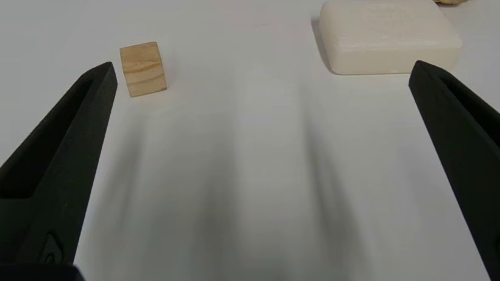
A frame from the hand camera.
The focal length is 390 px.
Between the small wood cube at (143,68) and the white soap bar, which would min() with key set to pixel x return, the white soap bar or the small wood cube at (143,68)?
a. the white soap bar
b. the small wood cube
b
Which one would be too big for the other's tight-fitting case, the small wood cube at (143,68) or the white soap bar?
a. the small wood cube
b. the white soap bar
b
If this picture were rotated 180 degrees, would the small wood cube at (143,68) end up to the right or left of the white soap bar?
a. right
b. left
a
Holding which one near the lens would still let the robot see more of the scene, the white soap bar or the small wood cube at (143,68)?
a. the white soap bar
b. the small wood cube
b
